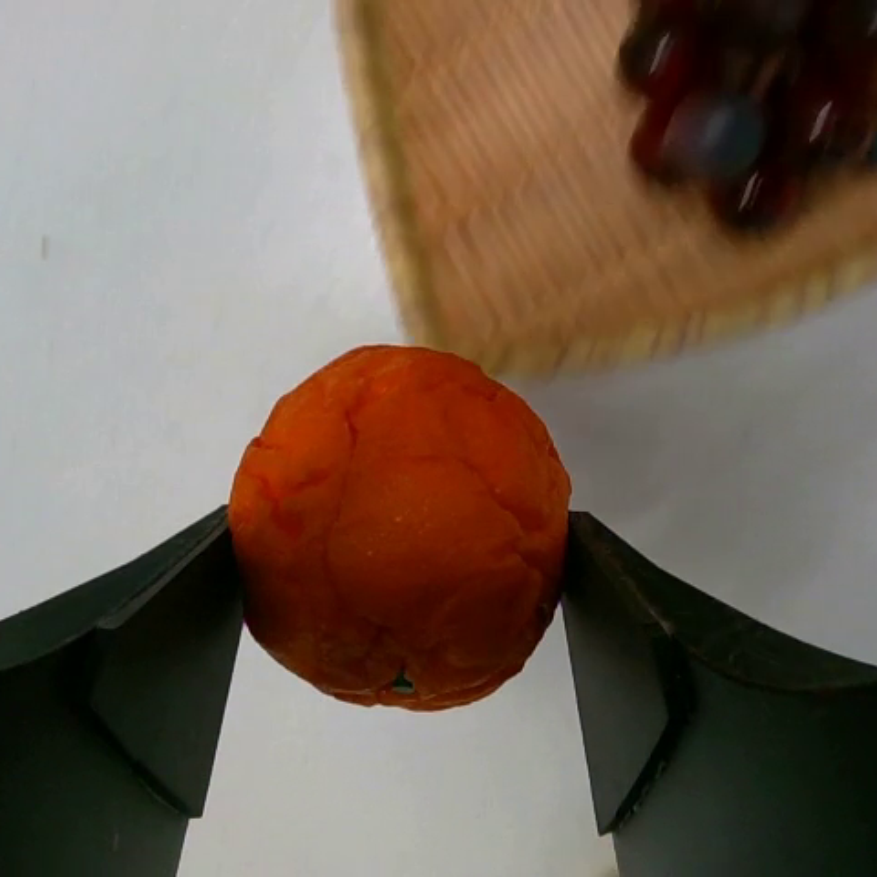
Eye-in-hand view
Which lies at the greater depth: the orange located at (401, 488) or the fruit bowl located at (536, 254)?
the fruit bowl
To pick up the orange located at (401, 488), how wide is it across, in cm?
5.5 cm
